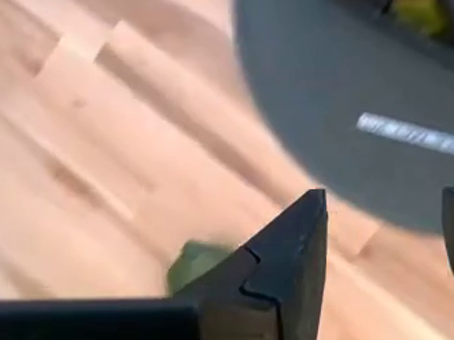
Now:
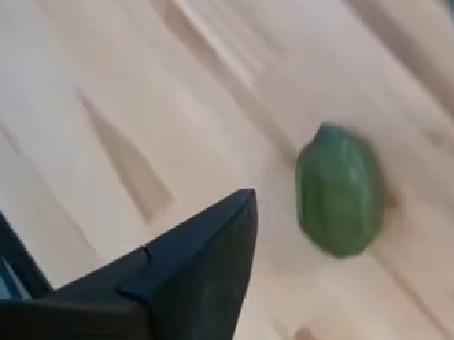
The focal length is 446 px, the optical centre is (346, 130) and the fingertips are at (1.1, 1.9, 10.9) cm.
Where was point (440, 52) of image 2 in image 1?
[272, 167]
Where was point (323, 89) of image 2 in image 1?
[187, 210]
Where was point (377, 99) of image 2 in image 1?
[231, 211]
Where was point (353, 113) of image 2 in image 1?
[213, 225]
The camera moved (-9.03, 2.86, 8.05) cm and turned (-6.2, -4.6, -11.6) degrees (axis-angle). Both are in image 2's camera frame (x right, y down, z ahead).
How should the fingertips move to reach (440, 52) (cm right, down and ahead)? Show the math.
In image 1: (272, 167)
Lens distortion: small
With the camera's turn undone = (272, 167) rotated by (6.2, 4.6, 11.6) degrees = (307, 107)
Disparity in x = 307 - 440 = -133 px
Pixels from centre = 307 - 346 = -39 px
Depth = (focal length * move right - pixels from centre * move ahead) / disparity = (446 * (-9.03) - (-39) * 8.05) / (-133) = (-4027.38 - (-313.95)) / (-133) = -3713.43 / (-133) = 27.9 cm
Right of the camera = (x - centre x) * depth / focal length = (440 - 346) * 27.9 / 446 = 5.9 cm
Down from the camera = (y - centre y) * depth / focal length = (52 - 130) * 27.9 / 446 = -4.9 cm
Offset = (right, down, depth) - fingertips = (5.9, -4.9, 27.9) - (1.1, 1.9, 10.9) = (4.8, -6.8, 17.0) cm
Is that point where the fingertips would close? no
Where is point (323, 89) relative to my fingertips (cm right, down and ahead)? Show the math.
In image 1: (187, 210)
Lens distortion: small
With the camera's turn undone = (187, 210) rotated by (6.2, 4.6, 11.6) degrees = (220, 131)
Disparity in x = 220 - 323 = -103 px
Pixels from centre = 220 - 346 = -126 px
Depth = (focal length * move right - pixels from centre * move ahead) / disparity = (446 * (-9.03) - (-126) * 8.05) / (-103) = (-4027.38 - (-1014.3)) / (-103) = -3013.08 / (-103) = 29.3 cm
Right of the camera = (x - centre x) * depth / focal length = (323 - 346) * 29.3 / 446 = -1.5 cm
Down from the camera = (y - centre y) * depth / focal length = (89 - 130) * 29.3 / 446 = -2.7 cm
Offset = (right, down, depth) - fingertips = (-1.5, -2.7, 29.3) - (1.1, 1.9, 10.9) = (-2.6, -4.6, 18.4) cm
Is that point where the fingertips would close? no
